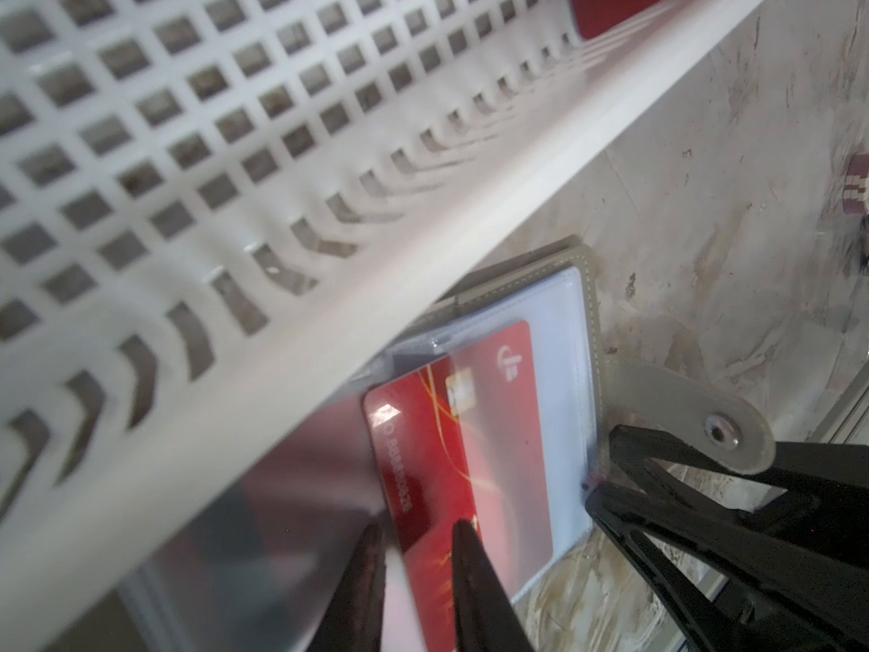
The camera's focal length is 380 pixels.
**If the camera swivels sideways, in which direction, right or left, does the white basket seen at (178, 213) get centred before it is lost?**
left

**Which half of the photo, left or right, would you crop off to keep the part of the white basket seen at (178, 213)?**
right

